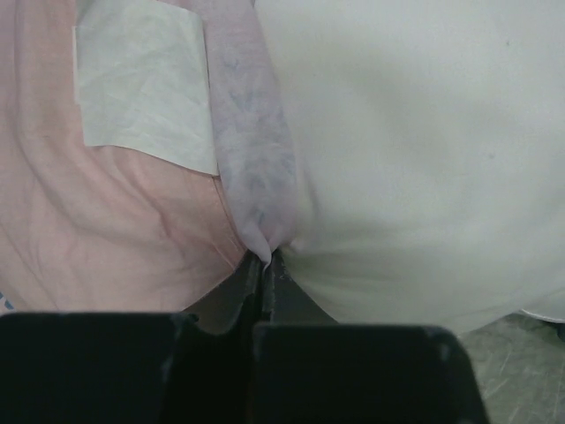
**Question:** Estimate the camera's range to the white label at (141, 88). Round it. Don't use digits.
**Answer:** thirteen centimetres

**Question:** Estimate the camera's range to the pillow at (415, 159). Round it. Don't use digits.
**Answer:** thirteen centimetres

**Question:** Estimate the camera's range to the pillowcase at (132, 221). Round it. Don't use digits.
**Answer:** thirteen centimetres

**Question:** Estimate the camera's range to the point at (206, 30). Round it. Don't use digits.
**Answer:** thirteen centimetres

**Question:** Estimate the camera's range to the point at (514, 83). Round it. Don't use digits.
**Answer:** twelve centimetres

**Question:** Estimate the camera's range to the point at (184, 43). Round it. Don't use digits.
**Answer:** thirteen centimetres

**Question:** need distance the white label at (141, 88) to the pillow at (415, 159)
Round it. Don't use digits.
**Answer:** eleven centimetres

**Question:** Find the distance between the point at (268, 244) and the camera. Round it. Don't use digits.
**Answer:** thirteen centimetres

